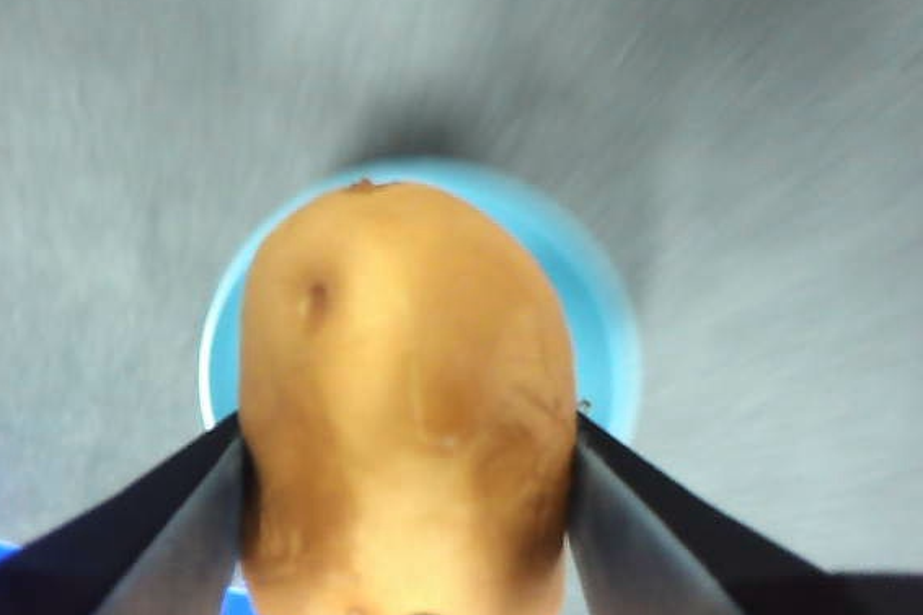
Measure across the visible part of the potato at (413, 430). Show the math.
Physical size ≈ 5.0 cm
Edge pixels: (242, 430), (574, 430)
Size in pixels = 574 - 242 = 332 px
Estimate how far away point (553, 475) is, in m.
0.108
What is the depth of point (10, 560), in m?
0.078
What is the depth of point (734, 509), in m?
0.278
